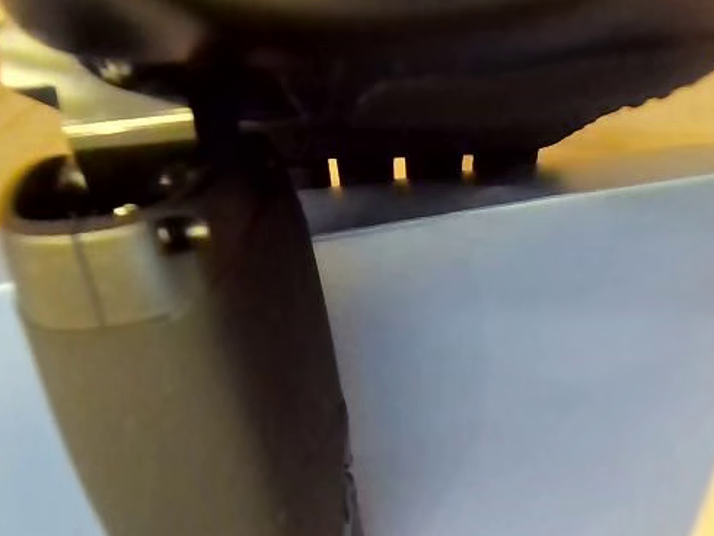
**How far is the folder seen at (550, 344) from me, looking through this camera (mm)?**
120

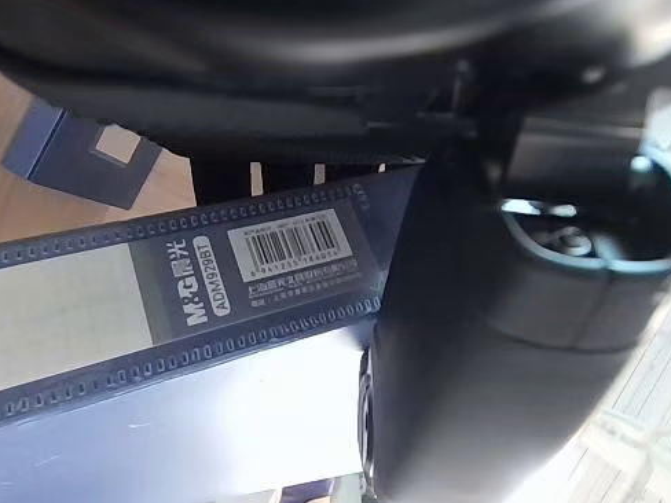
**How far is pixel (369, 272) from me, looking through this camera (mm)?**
86

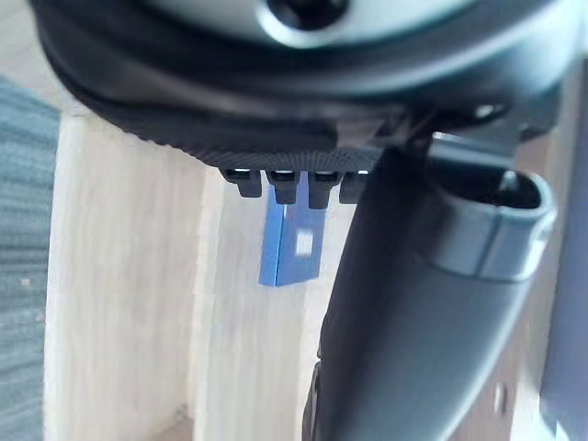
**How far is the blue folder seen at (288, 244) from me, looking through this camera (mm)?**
519

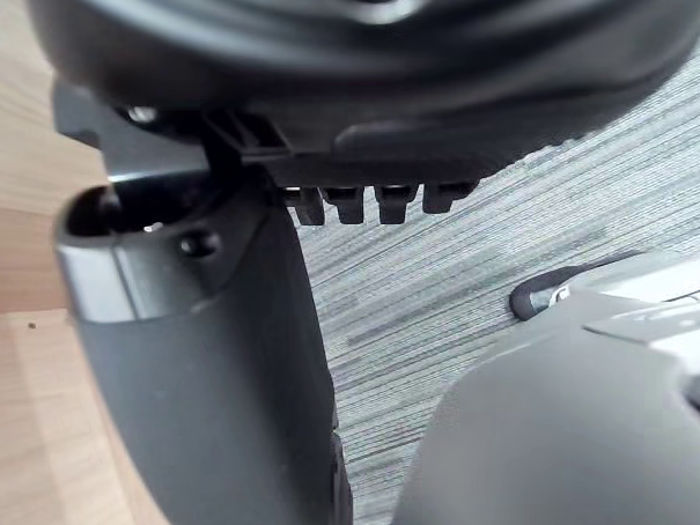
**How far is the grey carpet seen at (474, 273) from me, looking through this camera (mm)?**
550

